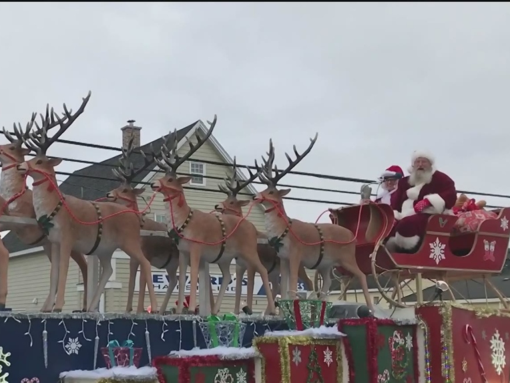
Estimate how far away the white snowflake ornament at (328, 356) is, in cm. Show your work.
Opposite edges: (327, 346), (327, 365)
True size ≈ 17.5 cm
Apparent size = 365 - 346 = 19 px
Focal length ≈ 720 px
Depth = focal length × true size / apparent size = 720 × 17.5 / 19 = 663.2 cm
